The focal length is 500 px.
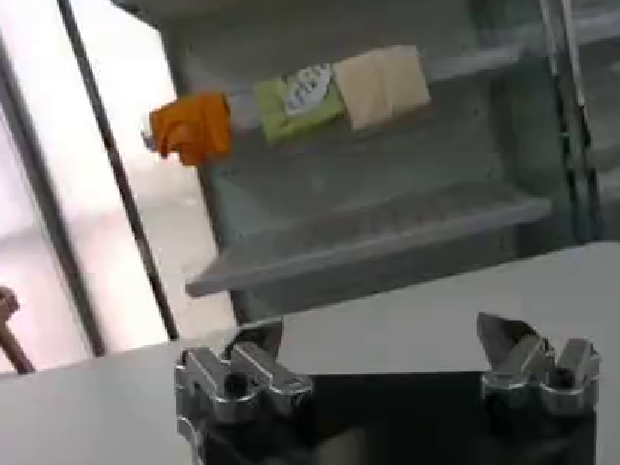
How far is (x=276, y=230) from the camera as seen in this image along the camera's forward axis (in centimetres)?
157.4

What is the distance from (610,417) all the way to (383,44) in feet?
4.41

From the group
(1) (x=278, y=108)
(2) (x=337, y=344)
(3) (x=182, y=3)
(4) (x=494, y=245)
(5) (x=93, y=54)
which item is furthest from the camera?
(5) (x=93, y=54)

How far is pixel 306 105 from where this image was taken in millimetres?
1128

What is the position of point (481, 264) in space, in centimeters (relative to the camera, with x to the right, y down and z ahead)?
(52.6, 9.9, 147.7)

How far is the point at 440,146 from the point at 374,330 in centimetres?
104.6

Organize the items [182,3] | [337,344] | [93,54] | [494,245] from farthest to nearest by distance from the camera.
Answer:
[93,54]
[494,245]
[182,3]
[337,344]

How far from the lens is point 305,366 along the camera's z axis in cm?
51.5

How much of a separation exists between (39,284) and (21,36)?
90.8 centimetres

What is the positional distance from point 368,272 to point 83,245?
3.683 feet

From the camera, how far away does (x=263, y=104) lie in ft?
3.77

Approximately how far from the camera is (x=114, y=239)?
6.386 feet

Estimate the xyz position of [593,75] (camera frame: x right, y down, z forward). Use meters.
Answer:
(0.826, -0.457, 1.348)

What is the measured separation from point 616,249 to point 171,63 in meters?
1.38

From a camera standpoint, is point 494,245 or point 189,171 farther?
point 189,171

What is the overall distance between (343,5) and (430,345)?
1249 mm

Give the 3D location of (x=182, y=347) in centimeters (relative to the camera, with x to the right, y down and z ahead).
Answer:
(-16.4, 14.9, 67.3)

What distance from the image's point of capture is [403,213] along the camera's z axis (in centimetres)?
133.9

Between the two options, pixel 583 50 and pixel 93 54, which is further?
pixel 93 54

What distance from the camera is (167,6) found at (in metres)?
1.32

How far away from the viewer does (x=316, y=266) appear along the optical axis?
1.20 meters

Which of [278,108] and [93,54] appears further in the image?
[93,54]

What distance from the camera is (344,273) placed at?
1537mm
